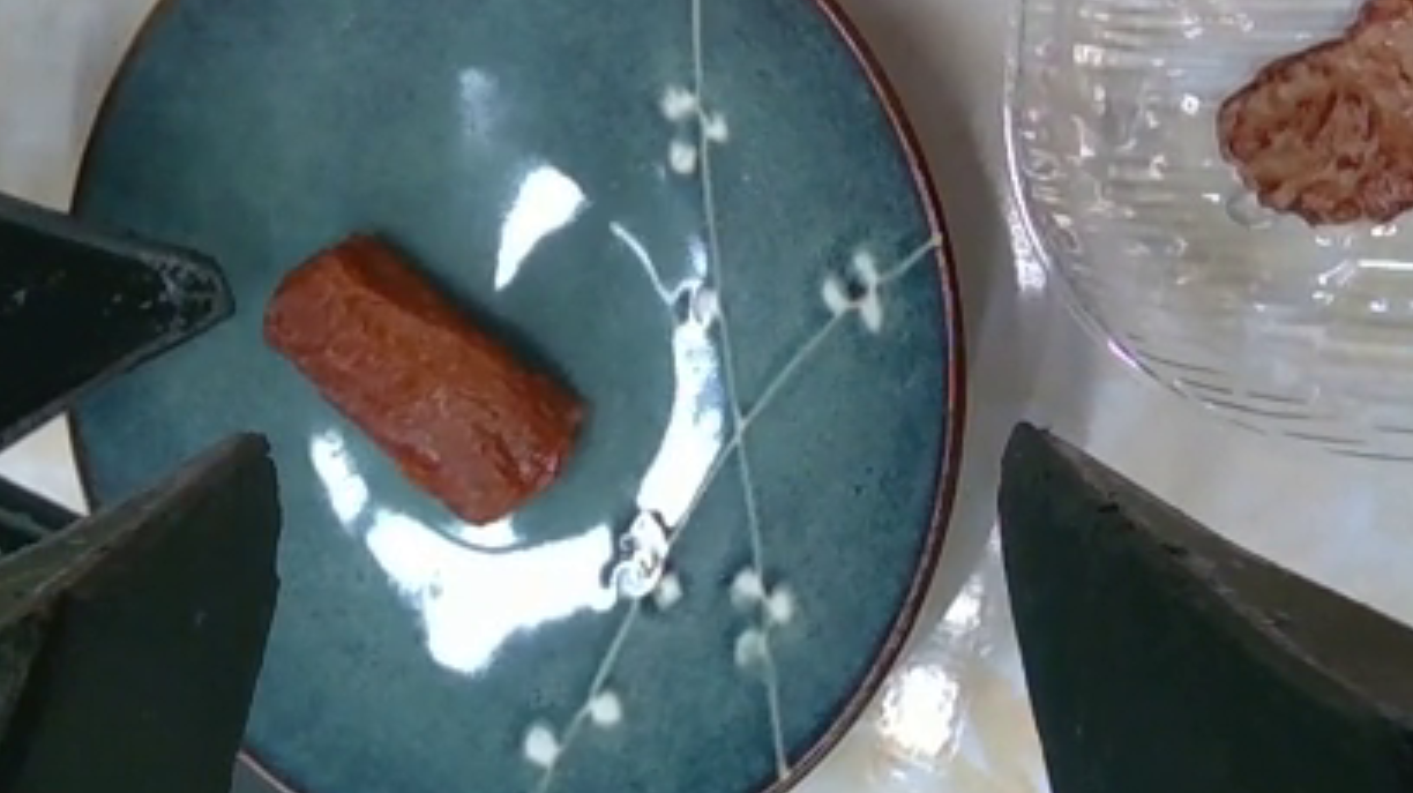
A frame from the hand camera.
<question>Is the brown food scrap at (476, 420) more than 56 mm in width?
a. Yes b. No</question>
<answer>b</answer>
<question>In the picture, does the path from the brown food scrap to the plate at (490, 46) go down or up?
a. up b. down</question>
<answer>a</answer>
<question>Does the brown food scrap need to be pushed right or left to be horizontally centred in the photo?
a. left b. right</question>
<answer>b</answer>
